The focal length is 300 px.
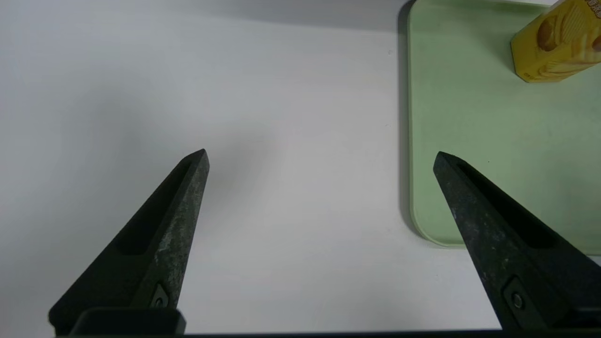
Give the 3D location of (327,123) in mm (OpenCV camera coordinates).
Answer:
(28, -47, 305)

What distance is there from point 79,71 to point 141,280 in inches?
12.50

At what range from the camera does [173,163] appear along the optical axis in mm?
285

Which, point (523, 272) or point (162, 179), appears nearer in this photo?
point (523, 272)

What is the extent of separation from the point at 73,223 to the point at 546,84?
50.0cm

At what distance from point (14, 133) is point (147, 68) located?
0.438ft

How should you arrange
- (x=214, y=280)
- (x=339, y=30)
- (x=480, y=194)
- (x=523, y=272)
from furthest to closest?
(x=339, y=30)
(x=214, y=280)
(x=480, y=194)
(x=523, y=272)

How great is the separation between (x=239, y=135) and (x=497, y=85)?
0.927 feet

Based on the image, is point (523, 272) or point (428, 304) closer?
point (523, 272)

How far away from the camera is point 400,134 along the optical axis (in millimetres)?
309

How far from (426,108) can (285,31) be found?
17.0 centimetres

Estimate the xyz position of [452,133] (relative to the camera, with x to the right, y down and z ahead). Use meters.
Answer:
(0.158, -0.039, 0.311)

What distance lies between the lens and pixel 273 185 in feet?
0.946

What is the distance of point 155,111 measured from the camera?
0.963 feet

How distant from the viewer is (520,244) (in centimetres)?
7.8

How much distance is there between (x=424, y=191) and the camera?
11.70 inches

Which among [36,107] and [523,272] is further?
[36,107]

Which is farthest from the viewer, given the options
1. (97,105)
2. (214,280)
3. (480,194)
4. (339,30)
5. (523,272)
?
(339,30)

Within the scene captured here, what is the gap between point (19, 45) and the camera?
0.971 ft

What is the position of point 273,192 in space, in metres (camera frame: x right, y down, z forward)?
(-0.025, 0.020, 0.287)

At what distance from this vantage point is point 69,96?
29.0cm

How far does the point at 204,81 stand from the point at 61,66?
14.1cm

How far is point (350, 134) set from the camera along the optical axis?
0.999 feet
